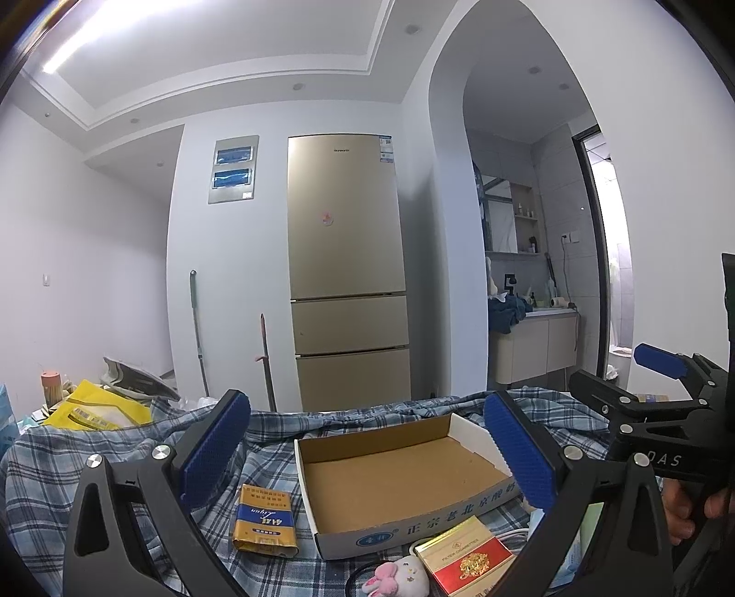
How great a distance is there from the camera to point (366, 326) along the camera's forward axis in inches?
50.55

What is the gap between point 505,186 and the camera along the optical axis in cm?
191.7

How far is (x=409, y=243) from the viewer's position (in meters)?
1.84

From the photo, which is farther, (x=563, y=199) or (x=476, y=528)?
(x=563, y=199)

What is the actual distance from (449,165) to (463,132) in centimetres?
29.4

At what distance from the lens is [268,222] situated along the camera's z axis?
1.68 metres

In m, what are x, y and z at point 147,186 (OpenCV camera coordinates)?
(-2.608, -1.462, 2.342)

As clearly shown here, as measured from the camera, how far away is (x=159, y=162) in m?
1.95

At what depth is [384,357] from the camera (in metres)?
1.30

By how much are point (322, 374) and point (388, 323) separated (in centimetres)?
38.3

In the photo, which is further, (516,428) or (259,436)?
(259,436)

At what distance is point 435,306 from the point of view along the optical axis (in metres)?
1.61

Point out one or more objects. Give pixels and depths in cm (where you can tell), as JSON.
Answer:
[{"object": "plaid cloth", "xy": [115, 453]}, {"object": "red pack", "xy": [464, 558]}, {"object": "plush bunny", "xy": [398, 580]}, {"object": "open box", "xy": [404, 478], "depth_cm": 30.4}]

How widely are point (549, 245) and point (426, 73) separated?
167.2cm

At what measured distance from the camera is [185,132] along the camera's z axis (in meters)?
1.51

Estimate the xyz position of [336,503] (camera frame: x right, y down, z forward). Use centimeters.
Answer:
(-3.3, 21.2, 25.7)

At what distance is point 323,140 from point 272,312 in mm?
1053

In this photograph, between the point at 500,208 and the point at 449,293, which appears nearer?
the point at 449,293
